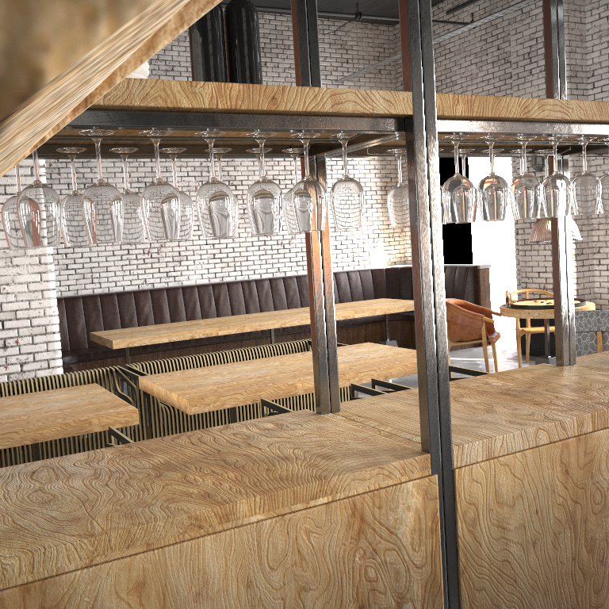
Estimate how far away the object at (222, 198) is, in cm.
215.3
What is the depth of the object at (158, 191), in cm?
176.5
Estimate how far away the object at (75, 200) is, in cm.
195.2
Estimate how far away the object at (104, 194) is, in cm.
169.8
